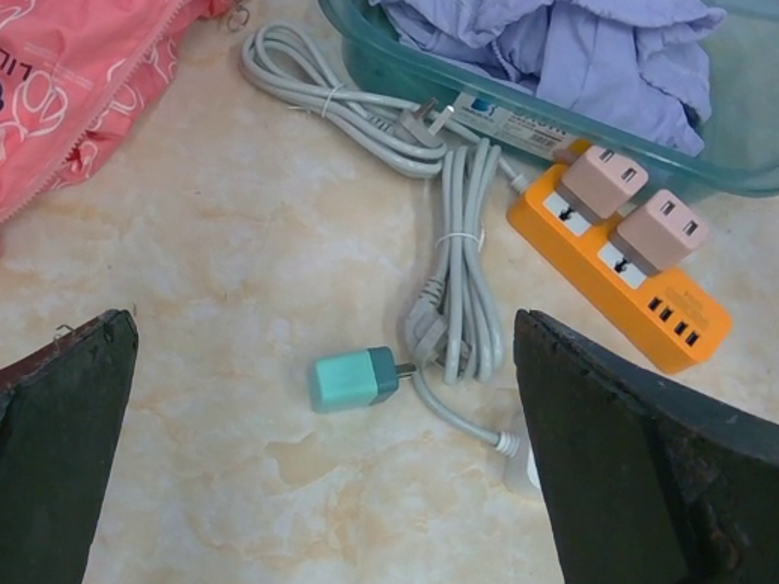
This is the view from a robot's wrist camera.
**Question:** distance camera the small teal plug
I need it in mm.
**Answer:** 361

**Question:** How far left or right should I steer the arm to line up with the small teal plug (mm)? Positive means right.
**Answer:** 17

